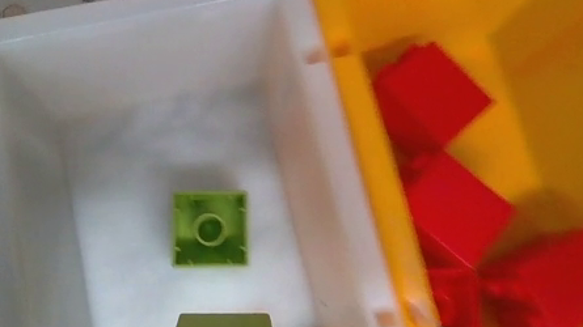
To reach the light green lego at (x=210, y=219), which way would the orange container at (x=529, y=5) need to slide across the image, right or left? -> left
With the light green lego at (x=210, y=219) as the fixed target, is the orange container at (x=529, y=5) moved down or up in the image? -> down
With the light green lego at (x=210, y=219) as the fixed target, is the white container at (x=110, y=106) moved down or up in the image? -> down
